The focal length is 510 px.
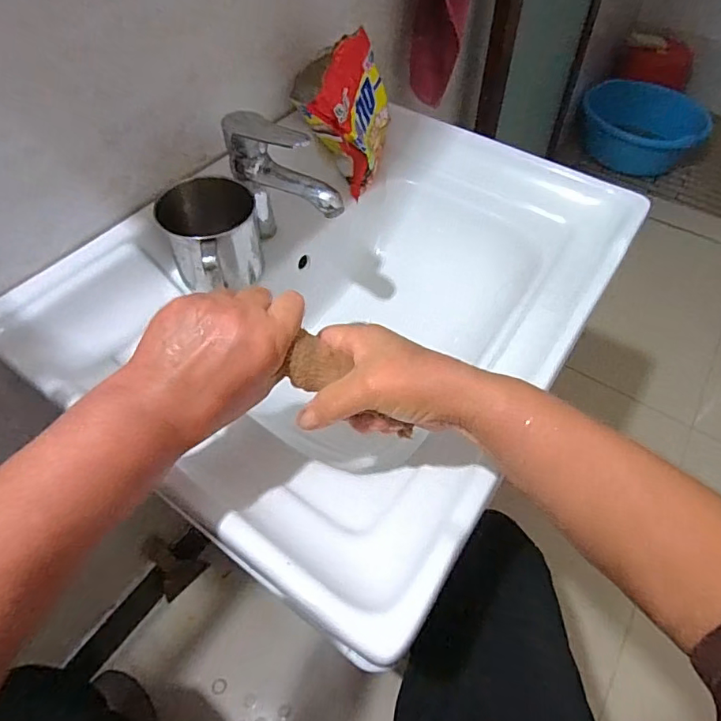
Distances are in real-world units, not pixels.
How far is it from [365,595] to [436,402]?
15.3 cm

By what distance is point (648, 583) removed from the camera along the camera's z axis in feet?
1.014

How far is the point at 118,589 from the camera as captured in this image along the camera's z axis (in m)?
0.955

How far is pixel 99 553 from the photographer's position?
910 millimetres

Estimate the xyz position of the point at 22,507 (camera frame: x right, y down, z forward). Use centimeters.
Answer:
(-17.6, 7.5, 28.4)

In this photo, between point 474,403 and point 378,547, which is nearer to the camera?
point 474,403

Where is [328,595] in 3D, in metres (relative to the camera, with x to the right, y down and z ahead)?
(-0.022, 0.170, 0.387)

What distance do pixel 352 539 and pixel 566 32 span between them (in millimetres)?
1666

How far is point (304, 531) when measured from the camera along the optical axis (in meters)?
0.425

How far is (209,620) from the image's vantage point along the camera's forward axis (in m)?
1.058

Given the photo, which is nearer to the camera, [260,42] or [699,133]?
[260,42]

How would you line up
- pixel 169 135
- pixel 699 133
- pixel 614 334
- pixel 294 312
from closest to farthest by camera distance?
1. pixel 294 312
2. pixel 169 135
3. pixel 614 334
4. pixel 699 133

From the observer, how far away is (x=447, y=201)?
0.707 m

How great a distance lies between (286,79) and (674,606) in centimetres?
69.6

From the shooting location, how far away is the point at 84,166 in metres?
0.513

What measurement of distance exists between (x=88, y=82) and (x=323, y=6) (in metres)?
0.346

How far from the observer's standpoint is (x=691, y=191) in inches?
71.31

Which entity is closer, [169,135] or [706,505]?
[706,505]

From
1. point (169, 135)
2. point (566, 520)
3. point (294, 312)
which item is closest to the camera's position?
point (566, 520)

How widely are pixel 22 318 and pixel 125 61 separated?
0.883 feet

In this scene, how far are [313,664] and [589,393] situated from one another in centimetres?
94.1

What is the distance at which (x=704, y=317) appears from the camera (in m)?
1.460

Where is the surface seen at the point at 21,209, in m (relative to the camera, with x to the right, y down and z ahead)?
(-0.318, -0.144, 0.487)
